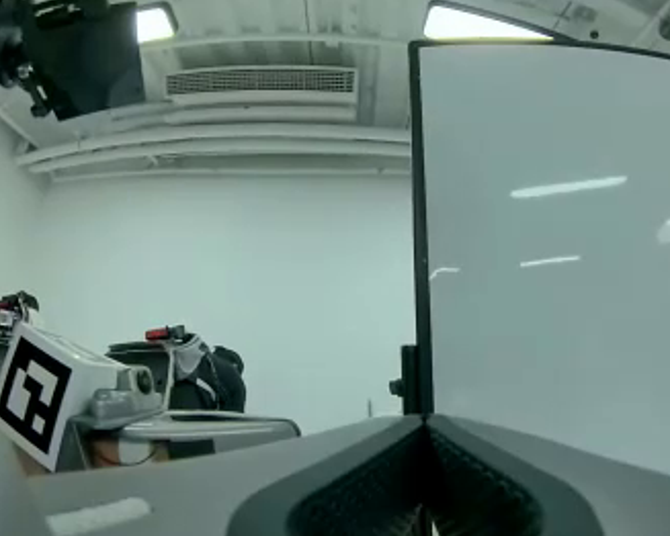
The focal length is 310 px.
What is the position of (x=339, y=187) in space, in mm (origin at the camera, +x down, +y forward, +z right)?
(-648, 2475, 19)

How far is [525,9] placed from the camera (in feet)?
3.724

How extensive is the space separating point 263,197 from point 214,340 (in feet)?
3.853

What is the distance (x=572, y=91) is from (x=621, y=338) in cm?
44.0

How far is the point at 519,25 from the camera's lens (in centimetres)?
99.8

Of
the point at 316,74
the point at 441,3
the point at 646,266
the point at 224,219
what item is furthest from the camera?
the point at 224,219

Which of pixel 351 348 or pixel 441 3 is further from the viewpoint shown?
pixel 351 348

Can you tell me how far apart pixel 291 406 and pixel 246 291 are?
92.6cm

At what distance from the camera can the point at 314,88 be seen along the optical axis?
1.832 meters

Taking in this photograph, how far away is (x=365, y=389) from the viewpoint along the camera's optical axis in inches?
88.29

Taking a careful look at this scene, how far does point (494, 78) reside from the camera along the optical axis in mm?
447

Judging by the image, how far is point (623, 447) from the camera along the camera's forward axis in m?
0.268

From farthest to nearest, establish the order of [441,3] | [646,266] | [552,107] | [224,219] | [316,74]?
[224,219] > [316,74] > [441,3] > [552,107] > [646,266]

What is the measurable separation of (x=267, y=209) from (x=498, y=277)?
231.3 centimetres

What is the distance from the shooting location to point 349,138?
2041 mm

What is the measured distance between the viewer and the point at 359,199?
96.26 inches

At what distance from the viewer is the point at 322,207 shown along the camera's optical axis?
8.093 feet

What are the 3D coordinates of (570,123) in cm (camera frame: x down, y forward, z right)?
(-24.9, 38.5, 37.7)

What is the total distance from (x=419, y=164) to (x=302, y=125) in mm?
1840

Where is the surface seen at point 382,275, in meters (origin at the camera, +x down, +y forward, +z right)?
(0.055, 2.347, 0.354)

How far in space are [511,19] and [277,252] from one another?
6.966 feet

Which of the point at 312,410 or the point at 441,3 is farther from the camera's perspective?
the point at 312,410

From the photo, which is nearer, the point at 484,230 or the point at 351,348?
the point at 484,230
